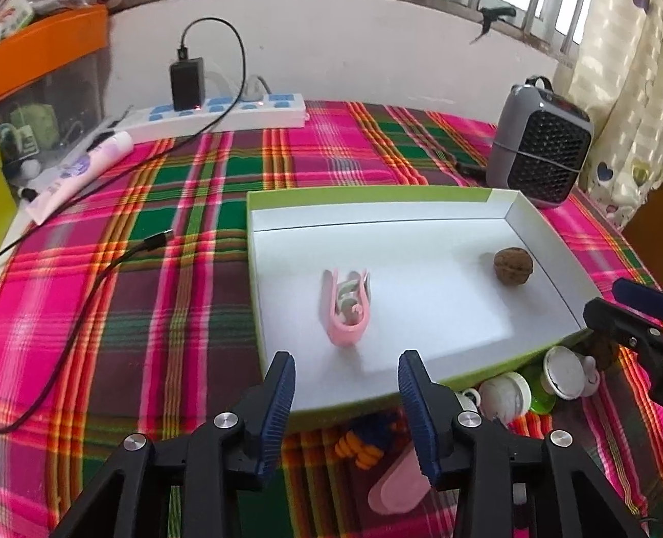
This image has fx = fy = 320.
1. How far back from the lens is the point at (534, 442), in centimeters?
About 6.3 cm.
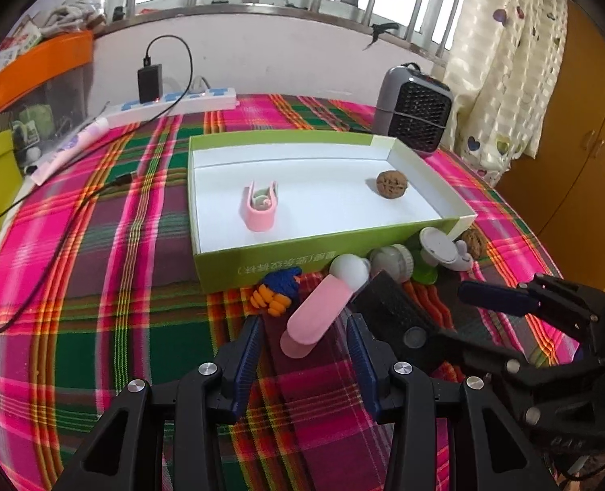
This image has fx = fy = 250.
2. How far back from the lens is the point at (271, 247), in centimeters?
About 12.3 cm.
